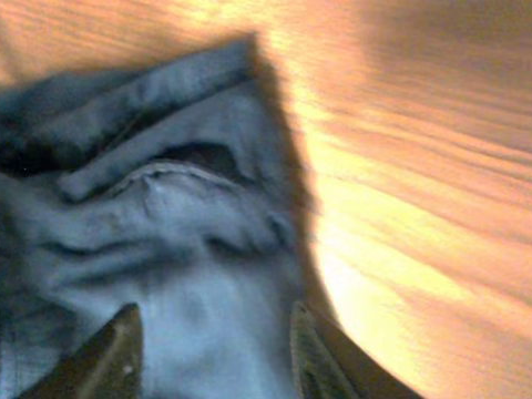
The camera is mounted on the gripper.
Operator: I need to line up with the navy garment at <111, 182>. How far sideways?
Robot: Left: 6.3 centimeters
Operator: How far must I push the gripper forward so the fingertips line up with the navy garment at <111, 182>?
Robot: 12.9 centimeters
